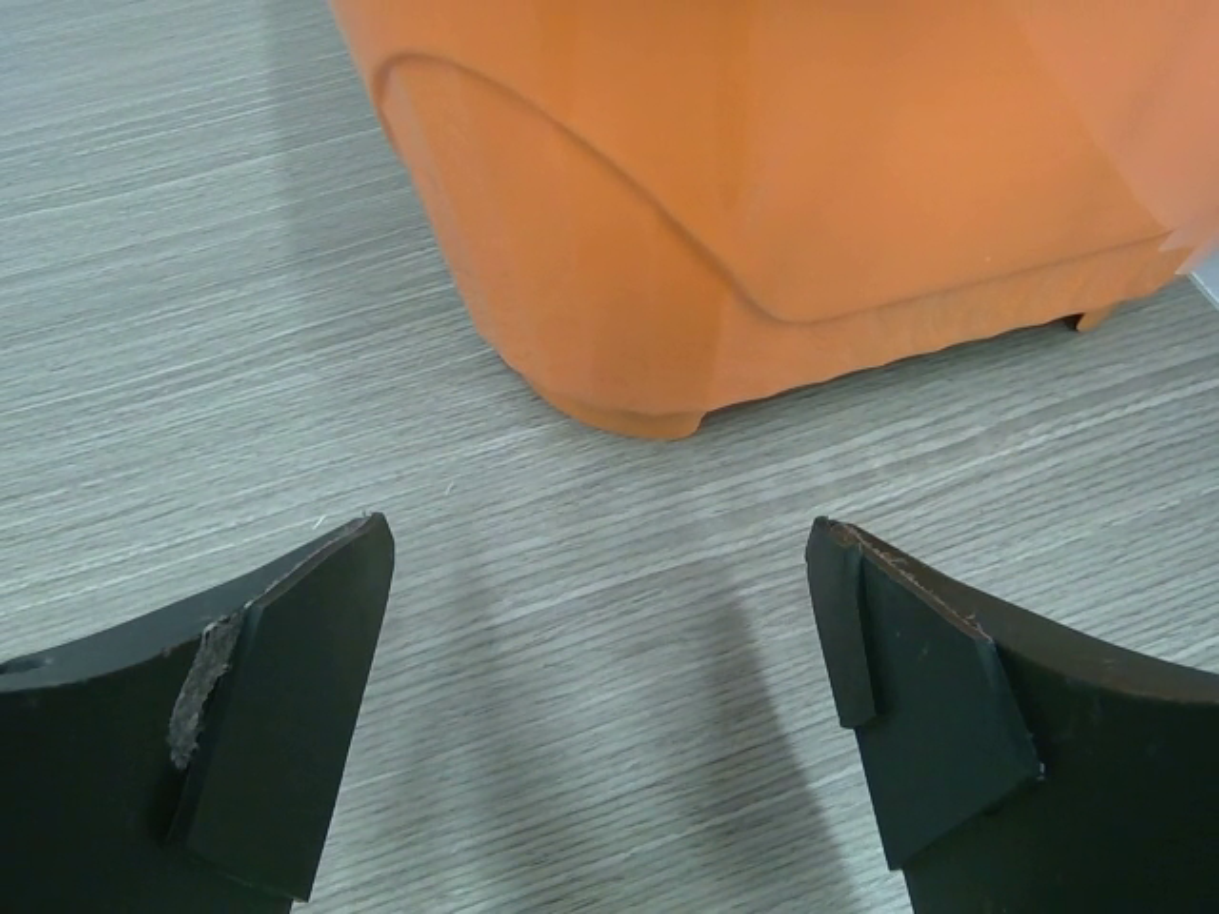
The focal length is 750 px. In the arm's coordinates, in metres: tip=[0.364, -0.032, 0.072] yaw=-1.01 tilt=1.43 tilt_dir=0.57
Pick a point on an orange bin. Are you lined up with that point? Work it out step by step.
Orange bin: pixel (699, 204)
Going straight down, the gripper lands at: (614, 639)
Gap right in the picture ≈ 0.021 m
Gap up in the picture ≈ 0.042 m
Picture right, in the arm's axes = (cos(yaw), sin(yaw)) = (cos(-1.01), sin(-1.01)) = (0.532, -0.847)
Picture up, in the arm's axes = (-sin(yaw), cos(yaw)) = (0.847, 0.532)
Move = gap right · picture right + gap up · picture up = 0.021 · (0.532, -0.847) + 0.042 · (0.847, 0.532) = (0.047, 0.005) m
Goal = tip + move = (0.364, -0.032) + (0.047, 0.005) = (0.411, -0.027) m
Distance to move = √(0.047² + 0.005²) = 0.047 m
Lined up (within 0.02 m)? 0.047 ≥ 0.02, so no
